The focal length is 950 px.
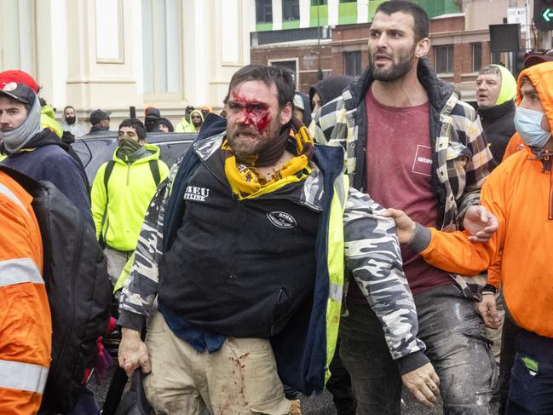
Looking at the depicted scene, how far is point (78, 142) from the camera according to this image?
29.4 feet

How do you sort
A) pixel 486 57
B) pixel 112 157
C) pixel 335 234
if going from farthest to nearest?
pixel 486 57, pixel 112 157, pixel 335 234

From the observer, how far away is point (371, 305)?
3852 millimetres

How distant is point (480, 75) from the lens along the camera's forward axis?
319 inches

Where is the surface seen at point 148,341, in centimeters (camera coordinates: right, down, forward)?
(-54, 57, 402)

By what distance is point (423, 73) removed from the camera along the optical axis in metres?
4.63

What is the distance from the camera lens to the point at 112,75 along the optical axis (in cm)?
2094

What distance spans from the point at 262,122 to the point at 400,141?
91cm

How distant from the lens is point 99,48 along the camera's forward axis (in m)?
20.6

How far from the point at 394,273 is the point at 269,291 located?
0.51 meters

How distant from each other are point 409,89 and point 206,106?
17.5 m

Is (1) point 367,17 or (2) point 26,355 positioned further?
(1) point 367,17

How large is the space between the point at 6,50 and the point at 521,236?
1781 centimetres

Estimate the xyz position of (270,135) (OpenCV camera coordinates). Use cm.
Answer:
(-2, -29, 384)

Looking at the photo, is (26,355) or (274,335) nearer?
(26,355)

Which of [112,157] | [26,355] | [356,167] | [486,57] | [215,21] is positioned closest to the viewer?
[26,355]

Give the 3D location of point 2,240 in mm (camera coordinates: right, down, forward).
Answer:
(-871, 105, 3020)

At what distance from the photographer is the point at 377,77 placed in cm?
452

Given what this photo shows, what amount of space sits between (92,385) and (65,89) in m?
14.0

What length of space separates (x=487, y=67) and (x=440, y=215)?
159 inches

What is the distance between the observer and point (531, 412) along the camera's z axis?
4105 mm

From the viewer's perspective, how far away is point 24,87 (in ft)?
17.6

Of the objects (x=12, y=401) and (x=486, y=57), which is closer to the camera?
(x=12, y=401)
